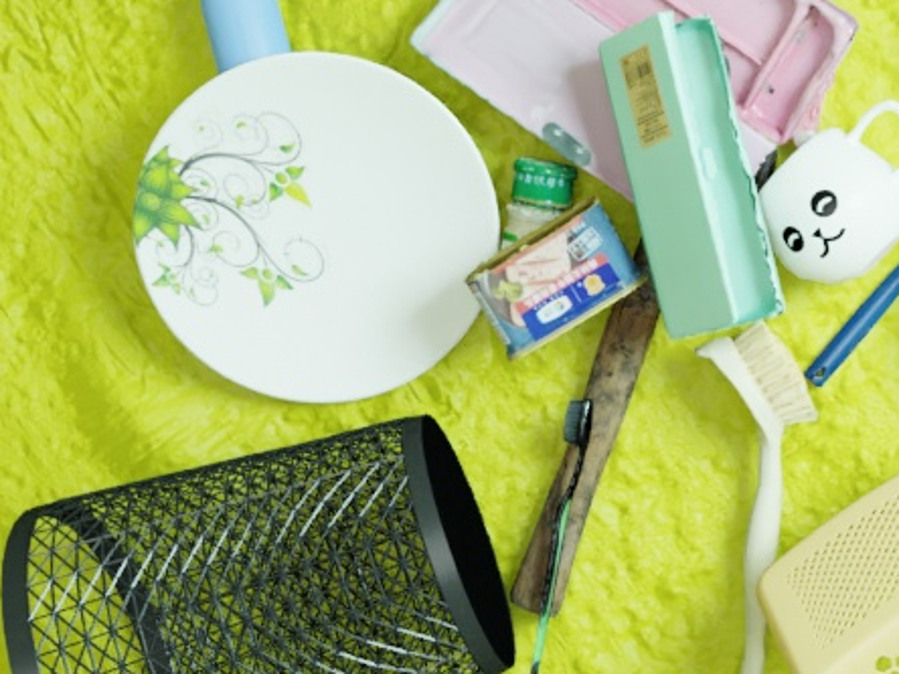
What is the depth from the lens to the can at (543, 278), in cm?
113.4
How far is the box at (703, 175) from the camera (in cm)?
108.3
